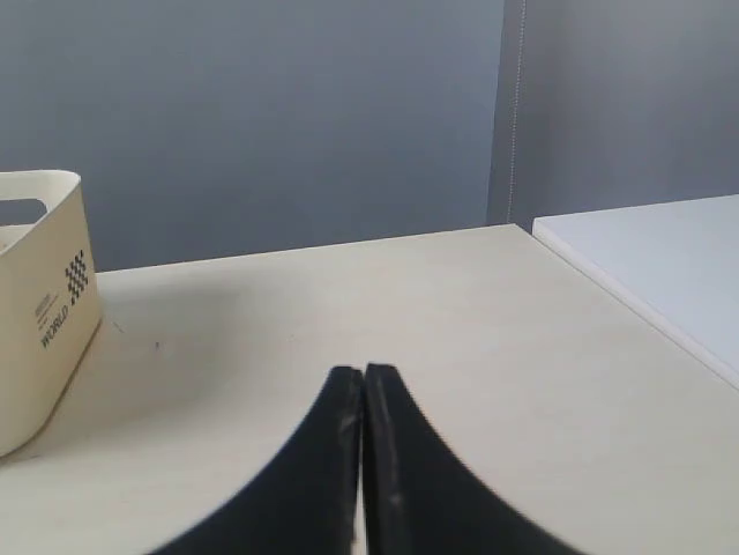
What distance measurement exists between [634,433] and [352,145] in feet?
2.21

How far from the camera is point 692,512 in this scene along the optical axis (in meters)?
0.34

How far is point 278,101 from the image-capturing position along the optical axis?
902mm

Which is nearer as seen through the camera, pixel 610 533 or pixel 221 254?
pixel 610 533

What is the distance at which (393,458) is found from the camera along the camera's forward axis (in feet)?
0.27

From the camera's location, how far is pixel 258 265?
26.23 inches

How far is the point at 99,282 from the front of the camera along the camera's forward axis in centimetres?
63.8

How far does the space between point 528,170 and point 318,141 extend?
421mm

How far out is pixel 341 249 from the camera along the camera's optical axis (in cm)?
70.0

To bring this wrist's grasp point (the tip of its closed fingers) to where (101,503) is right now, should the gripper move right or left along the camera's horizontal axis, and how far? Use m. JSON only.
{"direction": "left", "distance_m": 0.167}

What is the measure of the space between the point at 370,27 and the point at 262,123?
22.3 cm

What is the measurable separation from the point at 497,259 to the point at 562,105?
19.44 inches

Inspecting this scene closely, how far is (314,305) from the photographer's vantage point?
57.7 centimetres

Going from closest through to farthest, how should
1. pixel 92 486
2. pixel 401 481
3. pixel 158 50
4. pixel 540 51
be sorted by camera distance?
1. pixel 401 481
2. pixel 92 486
3. pixel 158 50
4. pixel 540 51

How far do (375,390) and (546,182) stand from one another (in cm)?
106.5

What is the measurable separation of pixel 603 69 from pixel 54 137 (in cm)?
87.5

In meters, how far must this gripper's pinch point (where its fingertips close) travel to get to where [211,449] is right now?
0.32

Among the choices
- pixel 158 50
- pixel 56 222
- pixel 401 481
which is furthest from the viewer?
pixel 158 50

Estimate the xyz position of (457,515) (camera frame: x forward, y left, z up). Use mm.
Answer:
(67, -11, -31)

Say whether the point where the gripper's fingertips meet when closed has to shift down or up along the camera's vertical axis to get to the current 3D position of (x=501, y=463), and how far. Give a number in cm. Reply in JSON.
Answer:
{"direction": "down", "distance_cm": 10.7}

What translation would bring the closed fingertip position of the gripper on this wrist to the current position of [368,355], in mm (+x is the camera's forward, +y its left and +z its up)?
(376, -1, -57)

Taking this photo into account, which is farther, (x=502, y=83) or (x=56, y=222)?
(x=502, y=83)

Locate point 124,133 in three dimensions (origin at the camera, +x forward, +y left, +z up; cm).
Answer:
(87.5, 37.2, 18.4)

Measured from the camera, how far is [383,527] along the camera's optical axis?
69 mm

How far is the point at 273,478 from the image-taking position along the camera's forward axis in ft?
0.25

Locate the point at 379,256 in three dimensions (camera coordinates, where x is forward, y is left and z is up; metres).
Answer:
(0.679, -0.013, -0.003)

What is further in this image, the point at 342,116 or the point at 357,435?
the point at 342,116
